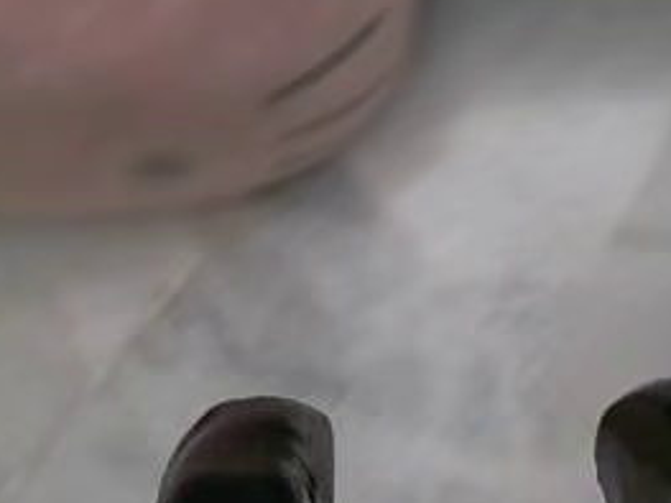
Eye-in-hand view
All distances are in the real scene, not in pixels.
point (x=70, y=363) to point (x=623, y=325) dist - 35.6 cm
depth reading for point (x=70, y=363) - 68.9 cm
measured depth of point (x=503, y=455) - 61.3 cm
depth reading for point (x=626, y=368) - 60.4 cm
